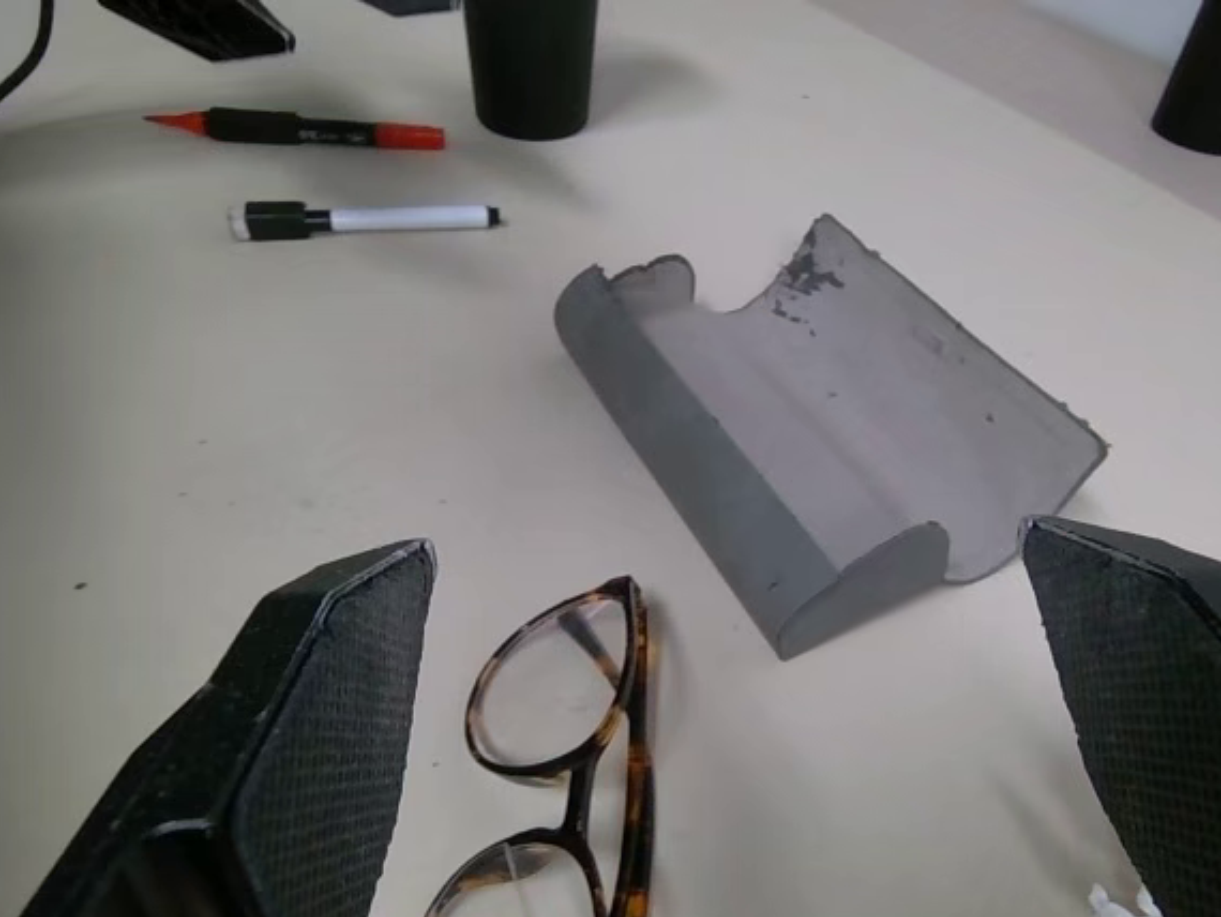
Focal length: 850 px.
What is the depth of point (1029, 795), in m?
0.21
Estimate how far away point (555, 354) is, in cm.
31.4
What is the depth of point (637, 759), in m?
0.20
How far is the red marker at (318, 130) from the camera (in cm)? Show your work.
Physical size ≈ 14.9 cm
Edges: (144, 119), (443, 139)
Size in the image = √((443 − 144)² + (139 − 119)²) = 300 px
Distance from the camera = focal length × physical size / size in the image = 850 × 14.9 / 300 = 42.2 cm
